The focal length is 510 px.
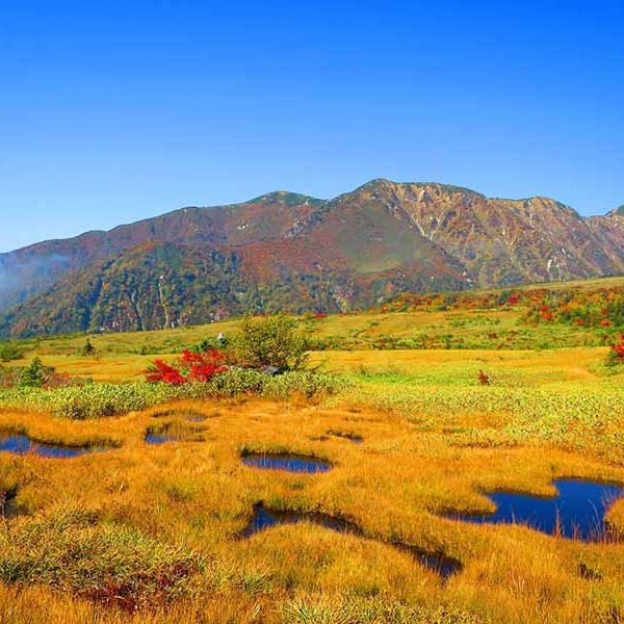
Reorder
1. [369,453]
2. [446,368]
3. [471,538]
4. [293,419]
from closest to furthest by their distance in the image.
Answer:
[471,538] → [369,453] → [293,419] → [446,368]

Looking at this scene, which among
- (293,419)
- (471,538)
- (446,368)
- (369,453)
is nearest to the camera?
(471,538)

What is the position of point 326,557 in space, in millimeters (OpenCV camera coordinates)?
(285, 4985, 10344)

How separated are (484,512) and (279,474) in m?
6.22

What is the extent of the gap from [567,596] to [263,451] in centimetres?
1335

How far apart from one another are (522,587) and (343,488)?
6.68m

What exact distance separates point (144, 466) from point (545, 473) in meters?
13.3

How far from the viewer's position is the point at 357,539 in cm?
1145

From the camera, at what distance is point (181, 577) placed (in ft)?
28.4

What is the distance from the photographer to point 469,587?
8945 mm

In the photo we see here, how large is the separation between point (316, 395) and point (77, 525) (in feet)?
81.6

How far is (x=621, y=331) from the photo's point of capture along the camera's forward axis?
7769 centimetres

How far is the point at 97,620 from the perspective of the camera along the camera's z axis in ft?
20.5

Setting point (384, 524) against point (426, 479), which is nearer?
point (384, 524)

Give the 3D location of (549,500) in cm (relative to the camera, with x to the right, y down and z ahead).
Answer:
(720, 572, 1546)

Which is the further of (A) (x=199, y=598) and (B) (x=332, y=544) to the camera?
(B) (x=332, y=544)

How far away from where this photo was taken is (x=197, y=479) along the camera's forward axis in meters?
14.9

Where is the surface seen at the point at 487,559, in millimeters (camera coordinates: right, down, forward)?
(3605, 5082, 10500)

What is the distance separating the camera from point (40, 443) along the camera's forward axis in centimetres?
2106

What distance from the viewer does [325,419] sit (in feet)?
88.2

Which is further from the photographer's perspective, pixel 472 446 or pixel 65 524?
pixel 472 446

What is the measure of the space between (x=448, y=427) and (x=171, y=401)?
1654 cm

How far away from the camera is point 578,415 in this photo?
2528 cm
